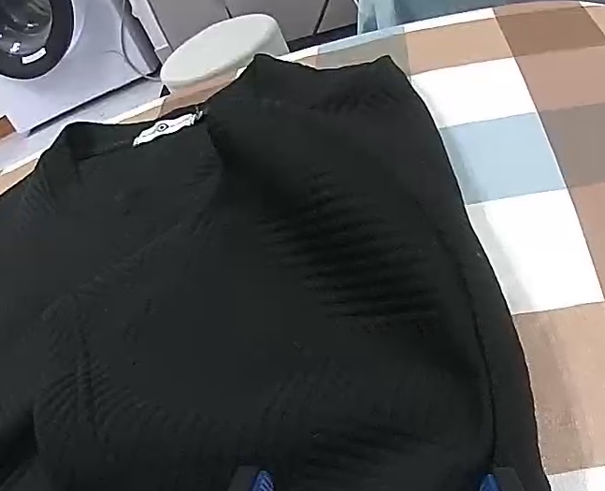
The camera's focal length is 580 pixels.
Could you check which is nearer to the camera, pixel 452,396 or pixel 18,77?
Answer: Pixel 452,396
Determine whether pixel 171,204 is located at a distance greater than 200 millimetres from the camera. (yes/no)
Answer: Yes
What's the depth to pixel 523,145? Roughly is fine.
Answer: 288 millimetres
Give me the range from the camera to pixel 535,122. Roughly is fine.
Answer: 298 millimetres
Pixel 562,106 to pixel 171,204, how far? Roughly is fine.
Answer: 235 millimetres
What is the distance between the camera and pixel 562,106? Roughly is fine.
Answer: 300 millimetres
